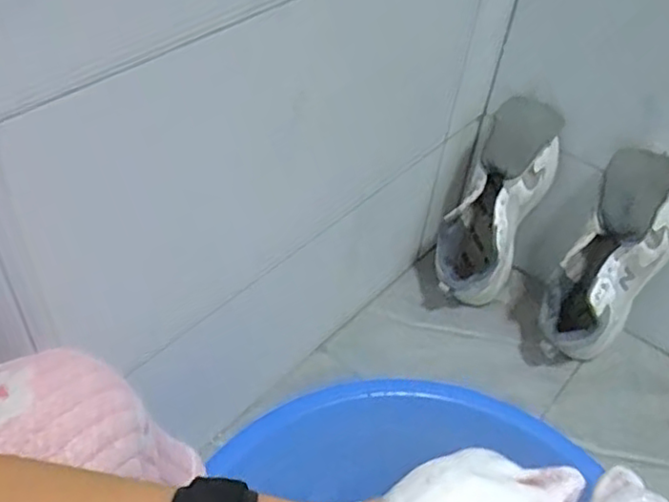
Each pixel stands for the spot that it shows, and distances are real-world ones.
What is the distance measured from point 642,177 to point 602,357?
0.289 meters

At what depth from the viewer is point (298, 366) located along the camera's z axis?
922mm

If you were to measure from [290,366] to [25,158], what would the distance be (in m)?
0.420

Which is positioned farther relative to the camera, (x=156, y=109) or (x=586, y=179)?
(x=586, y=179)

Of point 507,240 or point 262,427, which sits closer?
point 262,427

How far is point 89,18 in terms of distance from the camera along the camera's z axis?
0.519 m

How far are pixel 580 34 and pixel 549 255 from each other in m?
0.353

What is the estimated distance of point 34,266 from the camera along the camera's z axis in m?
0.831

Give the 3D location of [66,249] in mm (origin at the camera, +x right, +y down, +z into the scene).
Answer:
(-330, -2, 827)

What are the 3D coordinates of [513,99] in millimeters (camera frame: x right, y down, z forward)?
(246, -208, 927)

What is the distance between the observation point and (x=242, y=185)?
2.862ft

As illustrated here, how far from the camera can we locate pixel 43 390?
34.5 centimetres

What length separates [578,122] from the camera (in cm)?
89.9

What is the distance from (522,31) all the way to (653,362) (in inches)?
19.68

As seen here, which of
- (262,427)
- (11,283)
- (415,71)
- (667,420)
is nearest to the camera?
(262,427)

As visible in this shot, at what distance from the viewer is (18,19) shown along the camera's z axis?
48.5 centimetres

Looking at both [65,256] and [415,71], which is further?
[65,256]

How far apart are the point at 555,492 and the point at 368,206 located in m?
0.566

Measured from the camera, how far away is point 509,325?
1024mm

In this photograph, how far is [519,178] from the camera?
0.920m

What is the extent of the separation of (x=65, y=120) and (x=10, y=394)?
1.321 ft

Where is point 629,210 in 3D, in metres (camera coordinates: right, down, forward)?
(0.363, -0.050, 0.827)

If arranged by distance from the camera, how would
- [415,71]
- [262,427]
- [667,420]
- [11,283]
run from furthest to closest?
[667,420] → [11,283] → [415,71] → [262,427]
